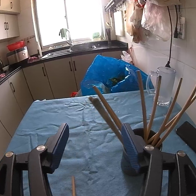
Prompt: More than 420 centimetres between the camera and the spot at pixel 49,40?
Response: No.

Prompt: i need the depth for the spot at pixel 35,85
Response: Approximately 145.3 centimetres.

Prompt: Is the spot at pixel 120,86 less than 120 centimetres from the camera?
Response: Yes.

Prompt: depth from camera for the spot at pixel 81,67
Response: Approximately 139.2 centimetres.

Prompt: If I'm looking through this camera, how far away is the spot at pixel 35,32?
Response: Approximately 151.8 centimetres.

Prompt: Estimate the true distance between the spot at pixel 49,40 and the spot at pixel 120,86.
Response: Approximately 177.0 centimetres.

